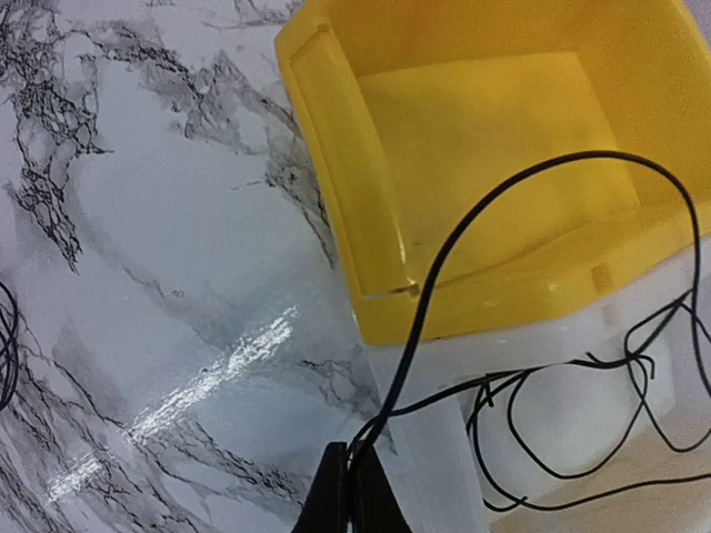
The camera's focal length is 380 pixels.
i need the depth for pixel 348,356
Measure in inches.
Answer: It's roughly 6.0 inches from the lens.
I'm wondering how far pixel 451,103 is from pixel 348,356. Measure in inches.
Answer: Looks like 4.8 inches.
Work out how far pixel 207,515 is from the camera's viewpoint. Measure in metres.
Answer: I'd estimate 0.141 metres.
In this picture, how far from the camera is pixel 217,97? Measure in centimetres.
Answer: Estimated at 15.8 centimetres.
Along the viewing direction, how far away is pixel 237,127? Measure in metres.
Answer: 0.157 metres or so.
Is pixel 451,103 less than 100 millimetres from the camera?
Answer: No
